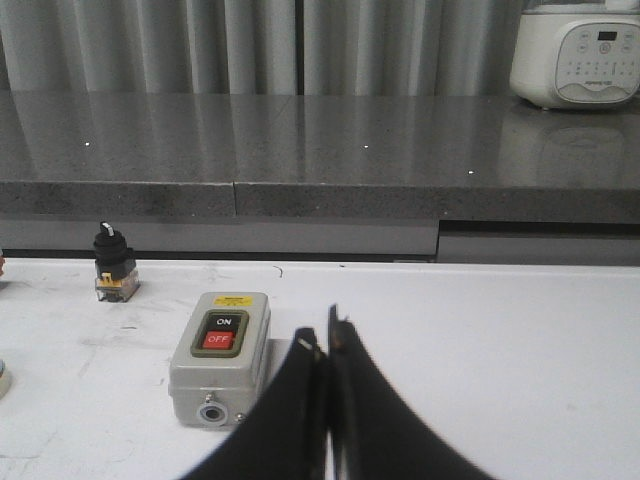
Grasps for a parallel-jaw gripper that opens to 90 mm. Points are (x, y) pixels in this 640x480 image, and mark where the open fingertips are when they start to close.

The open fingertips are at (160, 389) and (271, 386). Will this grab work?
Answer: Yes

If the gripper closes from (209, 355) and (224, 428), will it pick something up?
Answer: No

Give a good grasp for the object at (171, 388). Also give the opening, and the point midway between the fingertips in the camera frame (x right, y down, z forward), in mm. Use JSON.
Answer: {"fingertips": [[162, 379], [280, 343]], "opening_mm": 89, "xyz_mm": [-68, 98, 365]}

